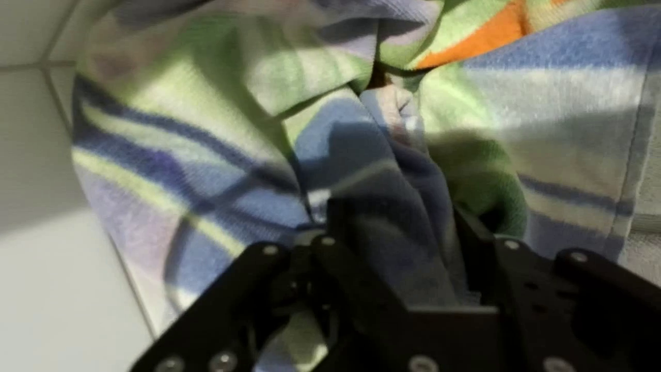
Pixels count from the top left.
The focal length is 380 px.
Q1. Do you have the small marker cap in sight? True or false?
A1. False

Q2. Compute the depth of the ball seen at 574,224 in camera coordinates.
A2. Ball not visible

Q3. Find out if the spot at pixel 44,118 is farther than 40 centimeters from the camera
True or false?
A3. False

Q4. Tell me how far into the scene the spot at pixel 60,102 sits, measured from the camera.
A4. 19.8 centimeters

